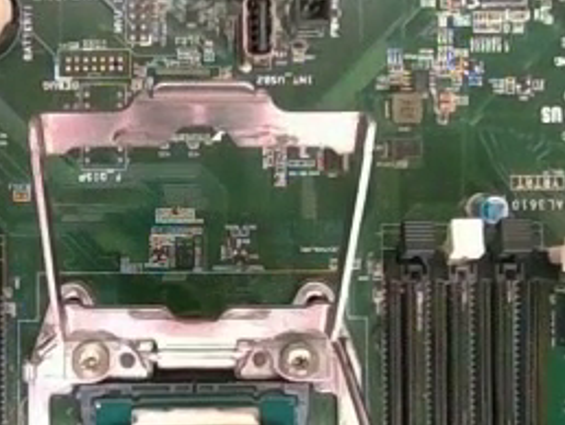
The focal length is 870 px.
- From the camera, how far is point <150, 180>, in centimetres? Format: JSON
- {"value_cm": 19.8}
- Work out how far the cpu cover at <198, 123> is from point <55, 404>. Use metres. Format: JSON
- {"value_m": 0.071}
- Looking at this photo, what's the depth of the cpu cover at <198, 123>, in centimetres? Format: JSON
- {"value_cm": 19.7}
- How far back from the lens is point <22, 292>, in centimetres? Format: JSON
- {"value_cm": 19.3}
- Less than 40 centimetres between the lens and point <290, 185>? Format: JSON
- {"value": true}
